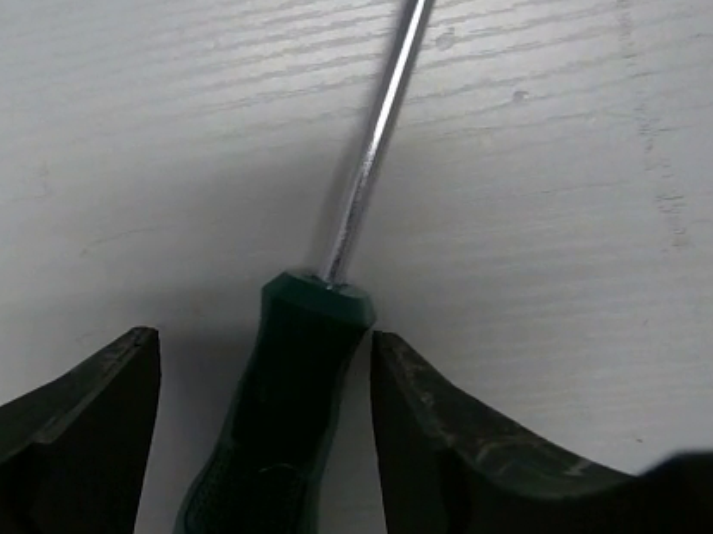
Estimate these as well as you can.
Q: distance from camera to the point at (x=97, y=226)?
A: 146 millimetres
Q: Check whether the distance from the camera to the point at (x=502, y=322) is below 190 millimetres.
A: yes
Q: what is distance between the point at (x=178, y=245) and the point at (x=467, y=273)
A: 64 millimetres
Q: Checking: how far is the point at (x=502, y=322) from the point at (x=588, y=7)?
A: 67 millimetres
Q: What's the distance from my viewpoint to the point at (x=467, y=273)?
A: 150 millimetres
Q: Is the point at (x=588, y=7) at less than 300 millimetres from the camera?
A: yes
